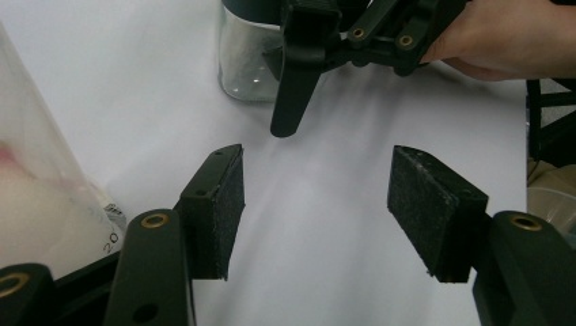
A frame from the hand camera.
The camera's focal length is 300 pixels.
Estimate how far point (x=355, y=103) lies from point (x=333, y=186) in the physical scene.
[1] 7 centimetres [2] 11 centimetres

[1] 7 centimetres

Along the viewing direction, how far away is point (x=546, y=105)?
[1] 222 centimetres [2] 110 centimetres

[2] 110 centimetres

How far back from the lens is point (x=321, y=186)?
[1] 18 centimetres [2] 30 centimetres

[1] 18 centimetres

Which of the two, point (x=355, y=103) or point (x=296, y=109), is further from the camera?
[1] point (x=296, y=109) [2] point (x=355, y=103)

[2] point (x=355, y=103)

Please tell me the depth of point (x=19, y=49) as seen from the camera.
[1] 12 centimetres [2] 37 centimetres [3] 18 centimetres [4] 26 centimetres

[3] 18 centimetres

